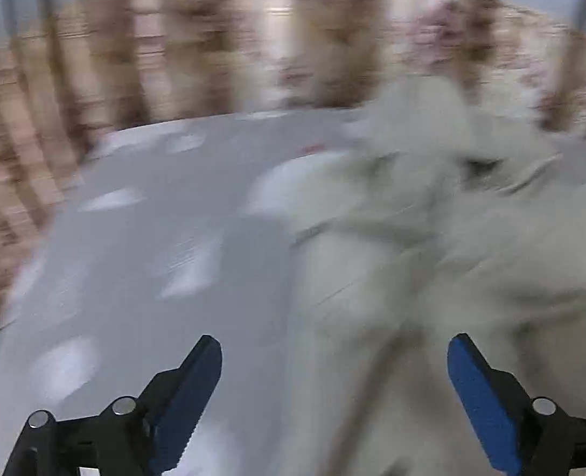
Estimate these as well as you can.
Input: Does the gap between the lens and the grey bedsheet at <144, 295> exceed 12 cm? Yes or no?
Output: Yes
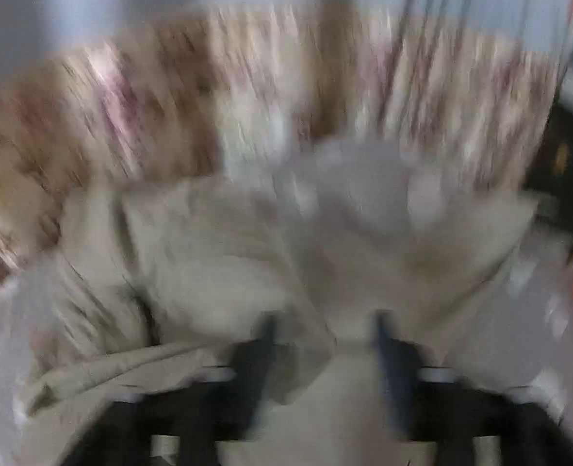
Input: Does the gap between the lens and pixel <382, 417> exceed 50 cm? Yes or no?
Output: No
